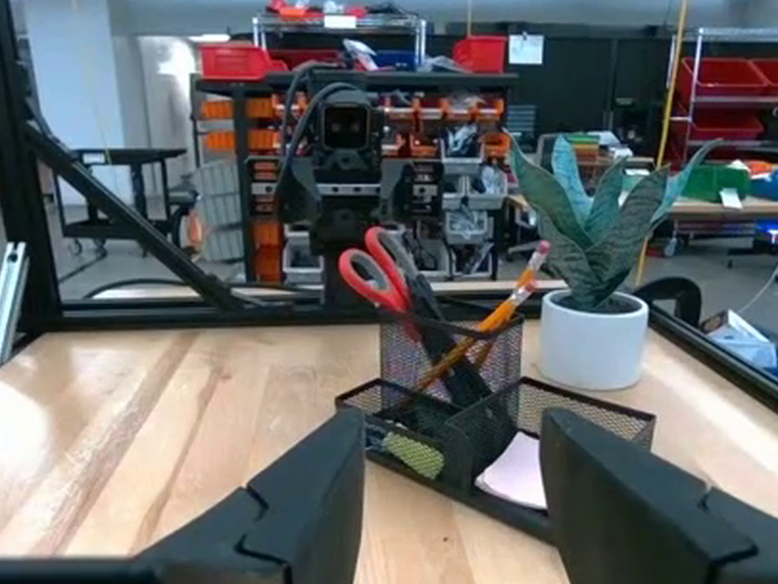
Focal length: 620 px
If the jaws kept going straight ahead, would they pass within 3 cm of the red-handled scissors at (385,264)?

no

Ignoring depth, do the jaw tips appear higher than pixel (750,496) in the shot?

yes

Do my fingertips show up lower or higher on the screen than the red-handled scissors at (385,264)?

lower

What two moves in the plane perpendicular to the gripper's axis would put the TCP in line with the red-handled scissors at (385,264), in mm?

16 mm left, 71 mm down

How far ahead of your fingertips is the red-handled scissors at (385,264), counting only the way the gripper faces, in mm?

386 mm

